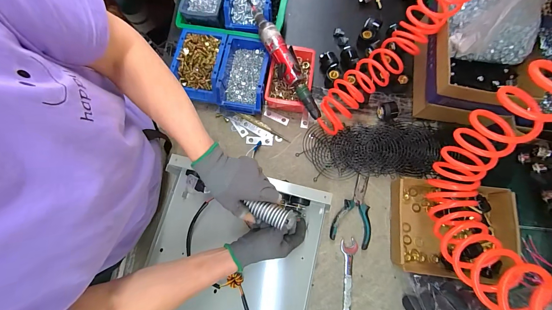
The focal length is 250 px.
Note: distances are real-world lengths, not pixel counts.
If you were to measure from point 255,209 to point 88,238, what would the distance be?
22.0 centimetres

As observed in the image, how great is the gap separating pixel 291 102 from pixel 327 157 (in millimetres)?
144

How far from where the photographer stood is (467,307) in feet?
1.389

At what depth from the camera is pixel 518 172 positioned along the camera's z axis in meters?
0.551

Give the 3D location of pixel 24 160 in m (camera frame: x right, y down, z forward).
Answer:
(-0.188, 0.004, 0.191)

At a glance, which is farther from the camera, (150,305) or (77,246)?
(150,305)

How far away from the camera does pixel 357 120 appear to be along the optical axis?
1.966 ft

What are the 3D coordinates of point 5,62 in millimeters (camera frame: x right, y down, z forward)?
(-191, -66, 181)

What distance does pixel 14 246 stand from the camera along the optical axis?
0.630 ft

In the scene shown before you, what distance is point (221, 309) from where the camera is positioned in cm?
49.1

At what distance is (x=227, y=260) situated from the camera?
1.379 feet

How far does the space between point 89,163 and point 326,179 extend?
42.8 centimetres

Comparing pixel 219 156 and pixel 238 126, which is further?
pixel 238 126

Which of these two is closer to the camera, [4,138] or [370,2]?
[4,138]

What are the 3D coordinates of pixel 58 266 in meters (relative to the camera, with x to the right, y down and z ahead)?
(-0.195, 0.101, 0.230)

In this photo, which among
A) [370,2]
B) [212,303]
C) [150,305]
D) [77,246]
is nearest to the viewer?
[77,246]

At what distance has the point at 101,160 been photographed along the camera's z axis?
0.263m

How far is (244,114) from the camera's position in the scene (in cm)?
59.7

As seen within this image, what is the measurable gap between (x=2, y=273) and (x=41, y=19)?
202 mm

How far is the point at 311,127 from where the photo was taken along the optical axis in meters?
0.595

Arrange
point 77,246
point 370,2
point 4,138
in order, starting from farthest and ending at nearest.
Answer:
point 370,2 → point 77,246 → point 4,138

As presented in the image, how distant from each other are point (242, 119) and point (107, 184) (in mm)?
360

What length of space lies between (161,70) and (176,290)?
31.7 centimetres
